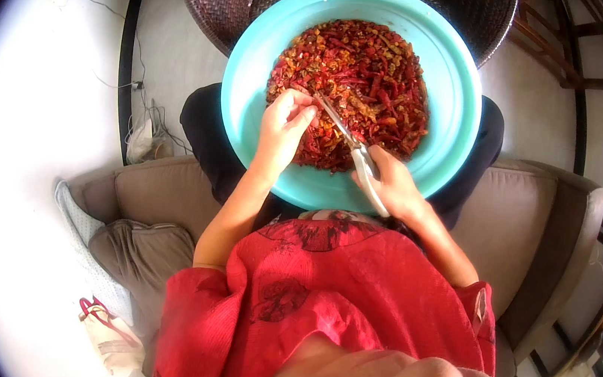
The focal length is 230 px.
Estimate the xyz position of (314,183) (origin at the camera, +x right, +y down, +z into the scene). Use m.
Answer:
(0.023, -0.009, 0.420)

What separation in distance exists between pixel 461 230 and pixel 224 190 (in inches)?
21.43

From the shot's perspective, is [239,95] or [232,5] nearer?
[239,95]

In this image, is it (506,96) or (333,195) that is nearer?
(333,195)

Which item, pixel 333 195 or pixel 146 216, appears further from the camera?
pixel 146 216

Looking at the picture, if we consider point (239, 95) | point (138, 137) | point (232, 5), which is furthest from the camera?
point (138, 137)

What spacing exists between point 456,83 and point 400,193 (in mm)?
185

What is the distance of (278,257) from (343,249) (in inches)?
3.31

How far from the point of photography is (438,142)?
32.8 centimetres

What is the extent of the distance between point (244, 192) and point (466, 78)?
344 millimetres

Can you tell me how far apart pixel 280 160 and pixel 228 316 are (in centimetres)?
20.2

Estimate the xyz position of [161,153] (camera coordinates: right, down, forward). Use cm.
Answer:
(-60.5, -15.1, 85.4)

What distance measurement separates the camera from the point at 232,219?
1.107ft

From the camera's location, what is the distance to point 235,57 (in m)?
0.236

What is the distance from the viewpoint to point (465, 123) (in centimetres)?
26.0

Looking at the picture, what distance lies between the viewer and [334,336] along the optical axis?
0.177m

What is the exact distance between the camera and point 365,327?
0.190m

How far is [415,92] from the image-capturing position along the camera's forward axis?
1.125ft

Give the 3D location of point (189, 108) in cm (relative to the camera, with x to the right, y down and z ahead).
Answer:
(-21.3, -15.2, 38.2)

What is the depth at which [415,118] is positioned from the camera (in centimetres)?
36.3

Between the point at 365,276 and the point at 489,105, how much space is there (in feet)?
1.236

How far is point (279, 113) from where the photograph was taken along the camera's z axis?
11.69 inches

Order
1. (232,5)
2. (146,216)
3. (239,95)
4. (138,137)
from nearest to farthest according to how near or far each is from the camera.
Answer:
(239,95), (232,5), (146,216), (138,137)
